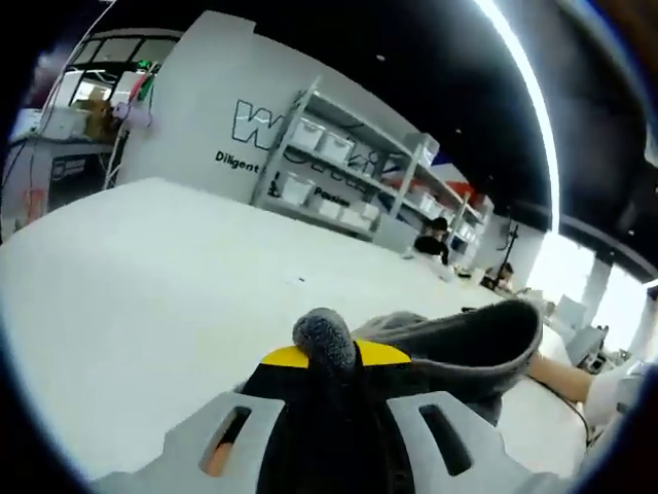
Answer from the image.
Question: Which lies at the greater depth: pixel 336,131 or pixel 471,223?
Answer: Pixel 471,223.

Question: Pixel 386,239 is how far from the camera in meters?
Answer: 2.23 meters.

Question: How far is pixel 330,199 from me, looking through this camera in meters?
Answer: 2.89 meters.

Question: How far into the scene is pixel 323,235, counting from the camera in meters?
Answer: 0.85 meters.

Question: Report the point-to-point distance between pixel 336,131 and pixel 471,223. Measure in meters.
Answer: 3.78 meters.

